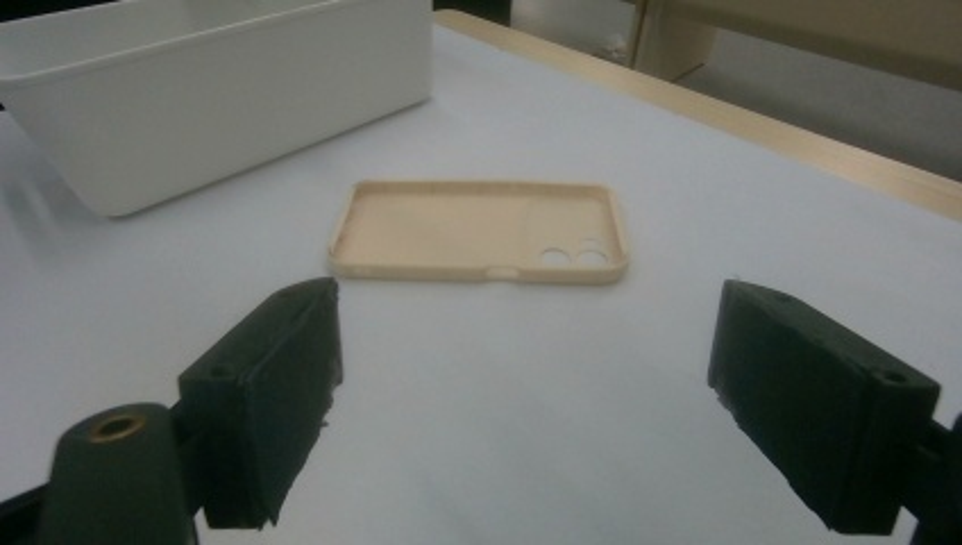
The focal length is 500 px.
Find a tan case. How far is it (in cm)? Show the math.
Position in the image: (477, 228)
Edge pixels: (340, 227), (623, 235)
Apparent span = √((623 − 340)² + (235 − 227)²) = 283 px
Physical span ≈ 17.0 cm
Depth = focal length × physical span ÷ apparent span = 500 × 17.0 ÷ 283 = 30.0 cm
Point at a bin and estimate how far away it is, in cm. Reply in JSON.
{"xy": [214, 94], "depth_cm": 30.0}
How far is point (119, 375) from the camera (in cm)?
22.8
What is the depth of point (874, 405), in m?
0.064
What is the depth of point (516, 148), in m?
0.366
